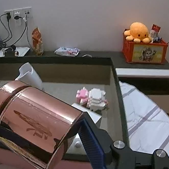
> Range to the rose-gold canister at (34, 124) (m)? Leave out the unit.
0.077
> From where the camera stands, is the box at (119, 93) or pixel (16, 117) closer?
pixel (16, 117)
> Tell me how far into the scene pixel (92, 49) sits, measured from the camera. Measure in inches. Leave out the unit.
50.5
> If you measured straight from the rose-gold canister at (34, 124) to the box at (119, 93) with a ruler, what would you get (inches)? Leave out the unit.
7.4
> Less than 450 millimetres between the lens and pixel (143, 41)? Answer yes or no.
no
